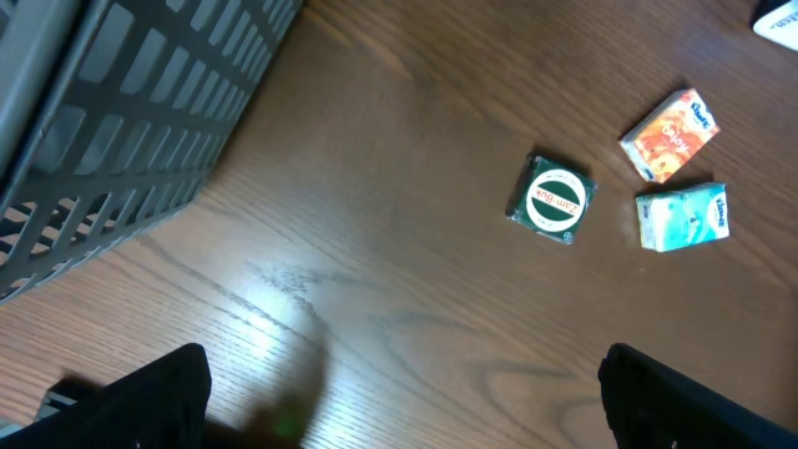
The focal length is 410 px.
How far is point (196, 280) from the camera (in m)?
0.370
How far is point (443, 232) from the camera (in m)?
0.384
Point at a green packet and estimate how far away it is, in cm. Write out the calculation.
Pixel: (552, 198)
Edge pixels: (519, 186), (584, 214)
Apparent size = √((584 − 519)² + (214 − 186)²) = 71 px
Physical size ≈ 6.5 cm
Distance from the camera = focal length × physical size / apparent size = 410 × 6.5 / 71 = 37.5 cm
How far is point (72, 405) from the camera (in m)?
0.064
